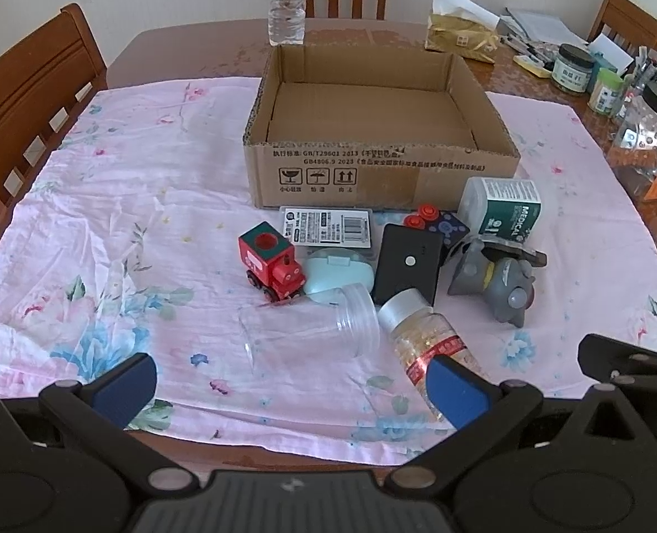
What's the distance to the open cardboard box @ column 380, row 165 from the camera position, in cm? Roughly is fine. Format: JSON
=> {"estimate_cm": 35}
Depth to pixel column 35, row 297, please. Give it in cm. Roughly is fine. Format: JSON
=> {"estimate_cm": 31}
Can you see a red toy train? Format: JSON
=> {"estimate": true}
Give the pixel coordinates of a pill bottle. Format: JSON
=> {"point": [430, 339]}
